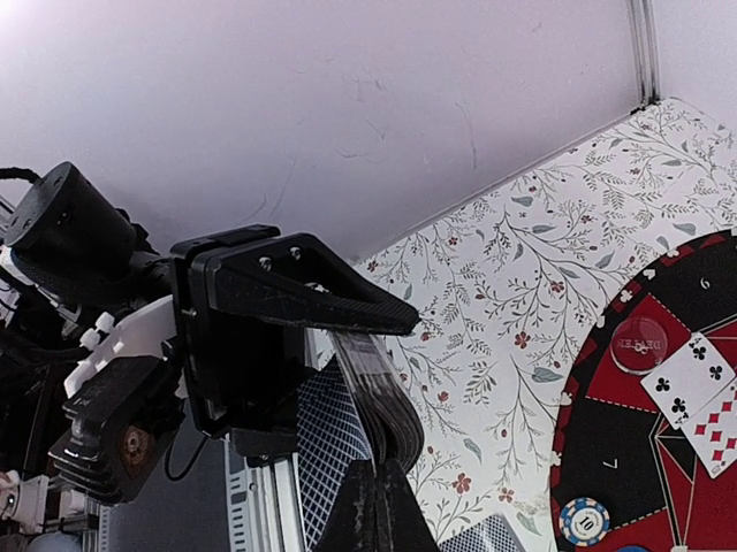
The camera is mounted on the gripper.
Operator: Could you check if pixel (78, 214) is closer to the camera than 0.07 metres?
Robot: No.
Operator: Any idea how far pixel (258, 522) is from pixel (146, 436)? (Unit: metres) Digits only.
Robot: 0.39
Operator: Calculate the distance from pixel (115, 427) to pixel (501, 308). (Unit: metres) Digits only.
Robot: 0.41
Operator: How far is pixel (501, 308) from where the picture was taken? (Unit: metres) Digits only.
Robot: 0.43
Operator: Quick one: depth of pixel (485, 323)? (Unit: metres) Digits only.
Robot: 0.43
